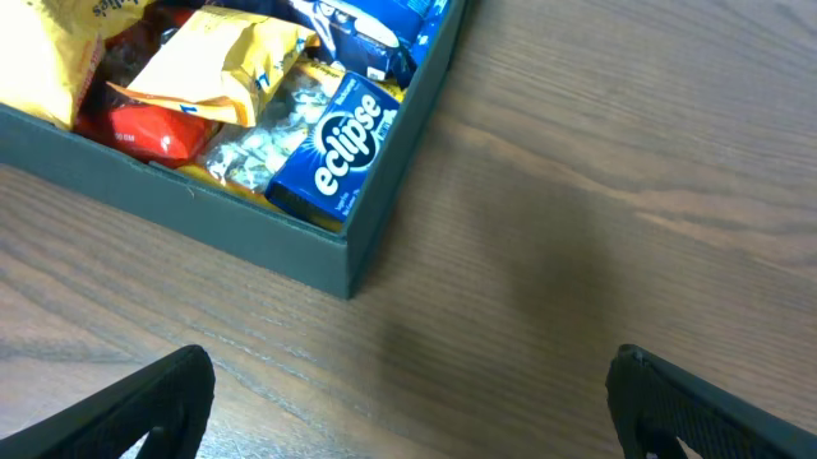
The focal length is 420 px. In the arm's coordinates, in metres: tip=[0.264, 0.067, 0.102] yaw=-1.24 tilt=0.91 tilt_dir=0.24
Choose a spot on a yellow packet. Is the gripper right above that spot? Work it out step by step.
Yellow packet: pixel (211, 77)
Where the gripper would land: (377, 409)
Gap right in the image ≈ -0.078 m
Gap up in the image ≈ 0.121 m
Image right, in the arm's axes = (cos(yaw), sin(yaw)) = (cos(-1.24), sin(-1.24)) = (0.325, -0.946)
Image up, in the arm's axes = (-sin(yaw), cos(yaw)) = (0.946, 0.325)
Move = gap right · image right + gap up · image up = -0.078 · (0.325, -0.946) + 0.121 · (0.946, 0.325) = (0.089, 0.113) m
Target = tip + move = (0.264, 0.067) + (0.089, 0.113) = (0.353, 0.180) m
Distance to move = √(0.089² + 0.113²) = 0.144 m
Lined up (within 0.02 m)? 0.144 ≥ 0.02, so no
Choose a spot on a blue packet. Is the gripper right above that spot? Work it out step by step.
Blue packet: pixel (315, 185)
Where the gripper would land: (377, 409)
Gap right in the image ≈ -0.032 m
Gap up in the image ≈ 0.081 m
Image right, in the arm's axes = (cos(yaw), sin(yaw)) = (cos(-1.24), sin(-1.24)) = (0.325, -0.946)
Image up, in the arm's axes = (-sin(yaw), cos(yaw)) = (0.946, 0.325)
Move = gap right · image right + gap up · image up = -0.032 · (0.325, -0.946) + 0.081 · (0.946, 0.325) = (0.066, 0.057) m
Target = tip + move = (0.264, 0.067) + (0.066, 0.057) = (0.330, 0.124) m
Distance to move = √(0.066² + 0.057²) = 0.087 m
Lined up (within 0.02 m)? 0.087 ≥ 0.02, so no
